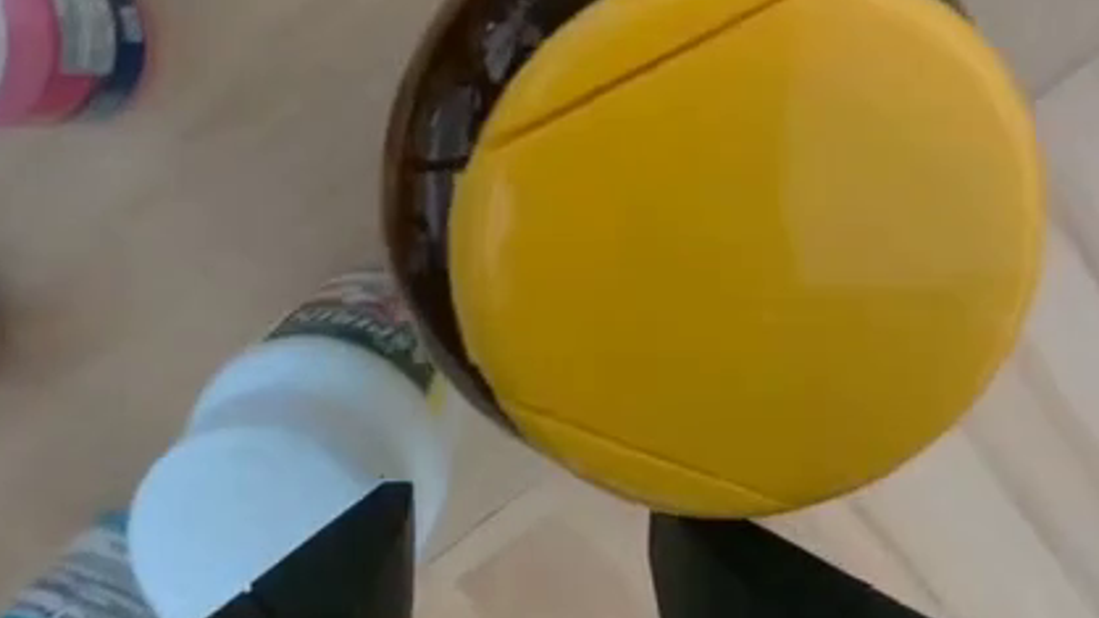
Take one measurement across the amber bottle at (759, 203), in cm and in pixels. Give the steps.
Actual size ≈ 6.0 cm
Endpoints: (385, 203), (1039, 203)
Apparent size = 1039 - 385 = 654 px
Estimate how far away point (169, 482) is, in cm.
12.7
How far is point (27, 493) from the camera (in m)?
0.24
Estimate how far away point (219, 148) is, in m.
0.20
